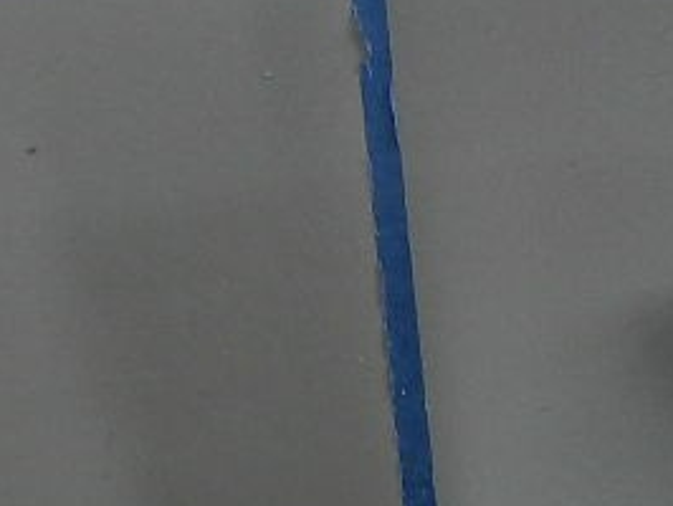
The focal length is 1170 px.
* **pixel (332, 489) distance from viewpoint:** 356 mm.
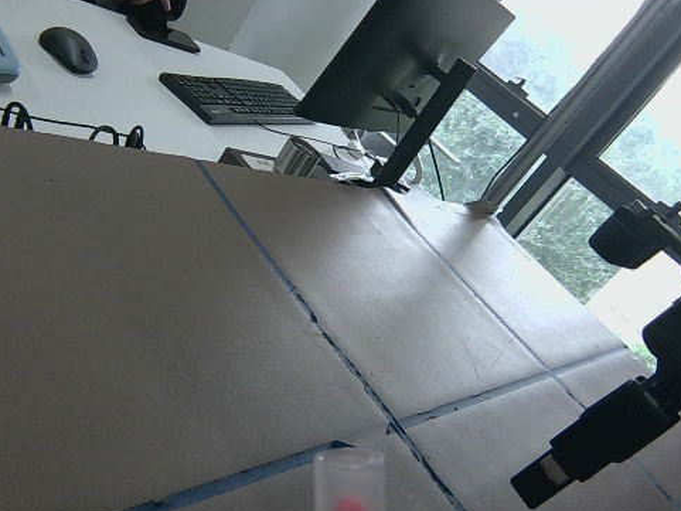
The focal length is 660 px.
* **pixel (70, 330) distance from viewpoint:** 461 mm.
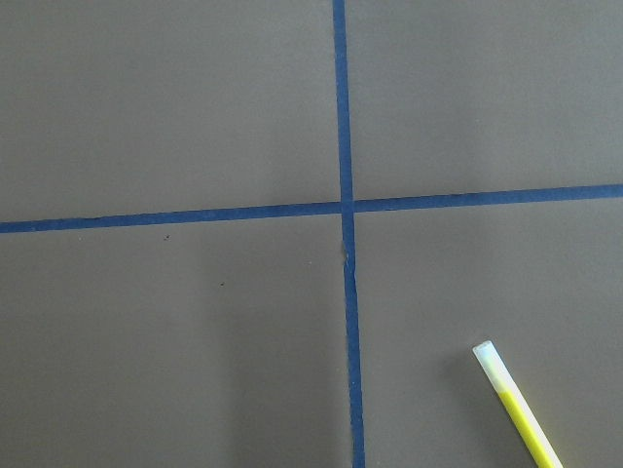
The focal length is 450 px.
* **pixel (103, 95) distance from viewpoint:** 413 mm.
